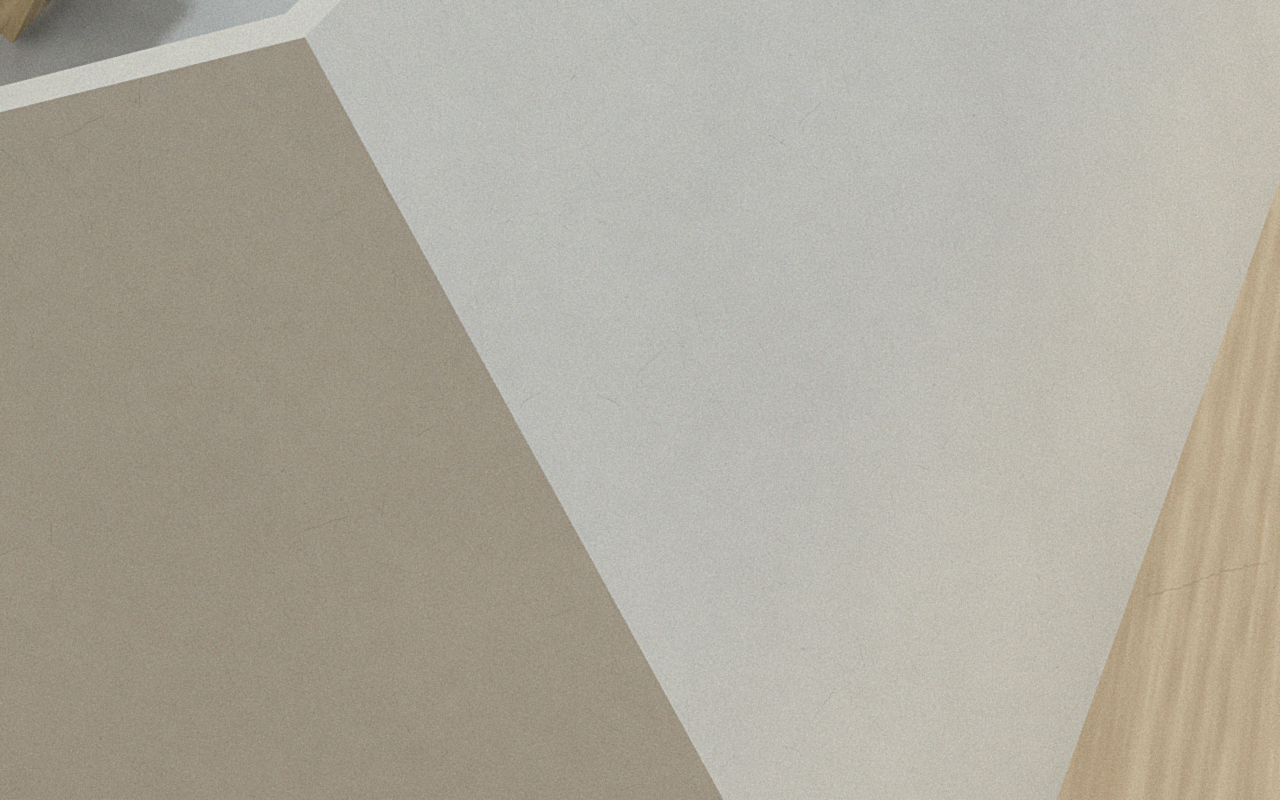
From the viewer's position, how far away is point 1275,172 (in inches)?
18.10

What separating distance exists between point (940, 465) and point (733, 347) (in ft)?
0.182

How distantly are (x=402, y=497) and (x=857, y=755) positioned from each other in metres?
0.075

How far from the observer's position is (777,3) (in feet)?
0.976

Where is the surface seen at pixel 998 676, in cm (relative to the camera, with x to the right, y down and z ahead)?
(5.1, 4.0, 33.2)

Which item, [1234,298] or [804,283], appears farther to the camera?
[1234,298]

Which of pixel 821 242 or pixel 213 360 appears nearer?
pixel 213 360

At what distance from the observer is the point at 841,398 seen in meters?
0.301

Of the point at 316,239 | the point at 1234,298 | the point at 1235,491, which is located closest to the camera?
the point at 316,239

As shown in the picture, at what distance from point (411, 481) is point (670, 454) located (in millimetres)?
31

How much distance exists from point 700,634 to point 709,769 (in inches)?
0.61

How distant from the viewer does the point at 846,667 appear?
29.5cm

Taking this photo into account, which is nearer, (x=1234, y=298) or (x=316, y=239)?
(x=316, y=239)

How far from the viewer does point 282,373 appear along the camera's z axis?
25.2 cm

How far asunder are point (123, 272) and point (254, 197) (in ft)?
0.078

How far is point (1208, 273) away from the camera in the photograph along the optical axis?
0.422 metres

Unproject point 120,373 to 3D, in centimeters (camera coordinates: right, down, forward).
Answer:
(-5.9, -0.3, 26.3)

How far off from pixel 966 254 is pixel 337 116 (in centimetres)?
13.6

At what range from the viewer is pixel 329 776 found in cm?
29.8

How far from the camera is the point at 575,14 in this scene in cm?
25.9

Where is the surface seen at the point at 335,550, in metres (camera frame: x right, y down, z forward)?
(-0.035, 0.017, 0.268)

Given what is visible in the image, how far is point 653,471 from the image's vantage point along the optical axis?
263 mm

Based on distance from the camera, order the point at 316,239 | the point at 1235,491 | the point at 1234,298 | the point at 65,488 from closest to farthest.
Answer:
the point at 316,239 < the point at 65,488 < the point at 1235,491 < the point at 1234,298
